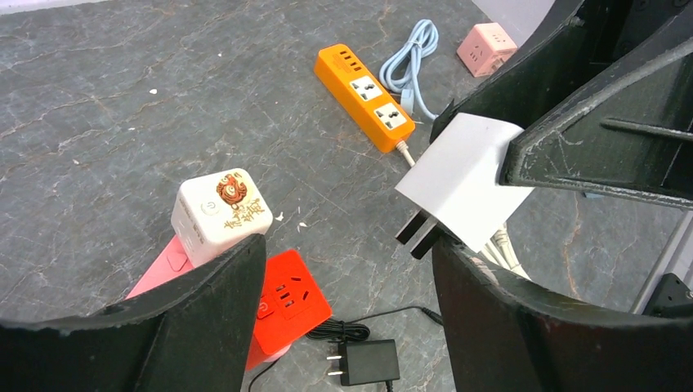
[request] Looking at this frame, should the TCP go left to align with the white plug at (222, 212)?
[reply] Yes
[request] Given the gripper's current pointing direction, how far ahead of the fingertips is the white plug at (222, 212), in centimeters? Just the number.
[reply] 7.6
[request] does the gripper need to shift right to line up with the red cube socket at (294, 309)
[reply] No
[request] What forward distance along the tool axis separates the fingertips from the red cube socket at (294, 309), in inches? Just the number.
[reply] 0.6
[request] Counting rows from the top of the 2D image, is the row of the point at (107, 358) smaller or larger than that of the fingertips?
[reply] Larger
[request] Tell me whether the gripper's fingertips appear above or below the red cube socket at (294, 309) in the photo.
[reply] Above
